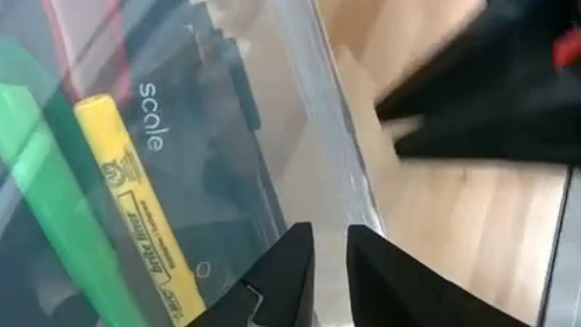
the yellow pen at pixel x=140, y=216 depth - 11.6 cm
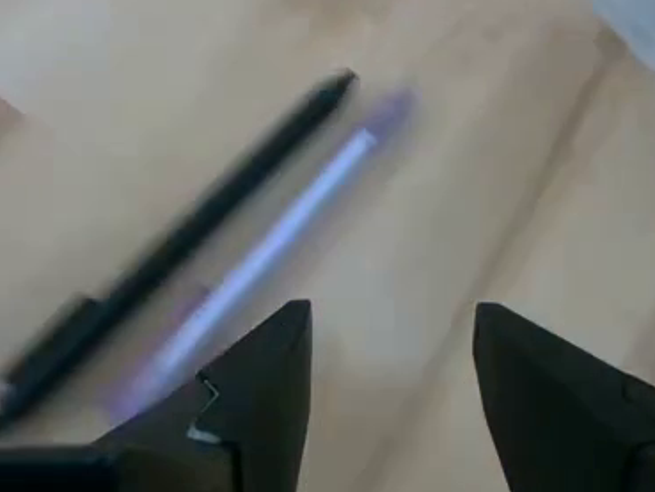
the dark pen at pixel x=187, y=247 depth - 17.6 cm
